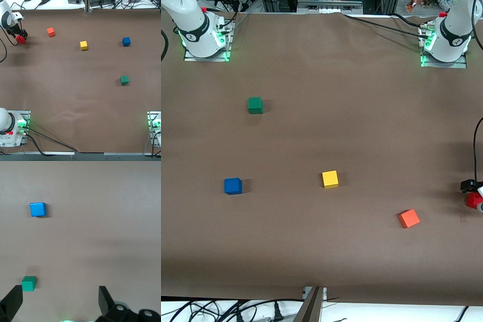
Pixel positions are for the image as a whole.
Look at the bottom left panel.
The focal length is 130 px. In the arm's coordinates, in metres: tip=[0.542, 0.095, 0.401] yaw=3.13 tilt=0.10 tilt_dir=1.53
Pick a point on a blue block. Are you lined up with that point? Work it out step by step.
Blue block: at (38, 209)
Going straight down, the gripper lands at: (67, 235)
Offset right in the picture ≈ -0.107 m
Offset up in the picture ≈ 0.111 m
Picture right, in the arm's axes = (cos(yaw), sin(yaw)) = (cos(3.13), sin(3.13)) = (-1.000, 0.012)
Picture up, in the arm's axes = (-sin(yaw), cos(yaw)) = (-0.012, -1.000)
Move = offset right × picture right + offset up × picture up = -0.107 × (-1.000, 0.012) + 0.111 × (-0.012, -1.000) = (0.106, -0.112) m
New position = tip + move = (0.542, 0.095) + (0.106, -0.112) = (0.648, -0.017) m
Length of the move = √(0.106² + (-0.112)²) = 0.154 m
Lined up (within 0.02 m)? 0.154 ≥ 0.02, so no
